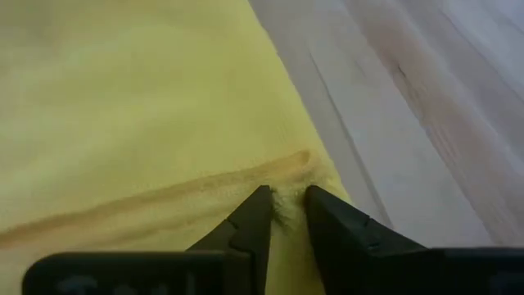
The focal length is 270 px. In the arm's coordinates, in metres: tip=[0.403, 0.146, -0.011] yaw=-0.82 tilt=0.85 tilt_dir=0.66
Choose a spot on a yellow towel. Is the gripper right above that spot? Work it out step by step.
Yellow towel: pixel (285, 197)
Going straight down, the gripper lands at: (287, 195)
Offset right in the picture ≈ -0.001 m
Offset up in the picture ≈ -0.001 m
Picture right, in the arm's axes = (cos(yaw), sin(yaw)) = (cos(-0.82), sin(-0.82)) = (0.682, -0.731)
Picture up, in the arm's axes = (-sin(yaw), cos(yaw)) = (0.731, 0.682)
Move = offset right × picture right + offset up × picture up = -0.001 × (0.682, -0.731) + (-0.001) × (0.731, 0.682) = (-0.001, 0.000) m
New position = tip + move = (0.403, 0.146) + (-0.001, 0.000) = (0.402, 0.146) m
Distance to move = √((-0.001)² + 0.000²) = 0.001 m
Lined up (within 0.02 m)? 0.001 < 0.02, so yes
